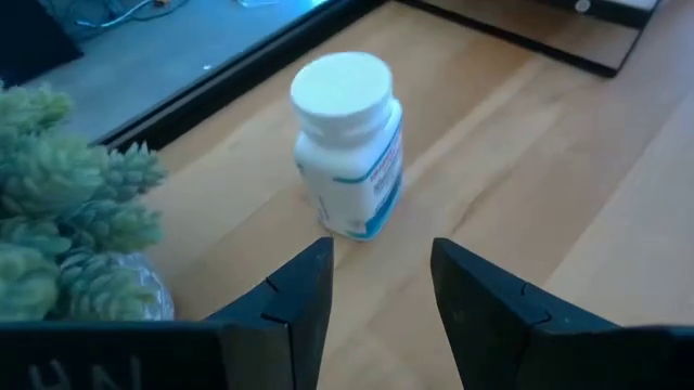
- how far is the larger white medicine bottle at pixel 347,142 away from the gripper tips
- roughly 1.9 in
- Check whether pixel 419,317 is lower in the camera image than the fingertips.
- yes
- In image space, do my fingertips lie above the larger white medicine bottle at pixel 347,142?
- no
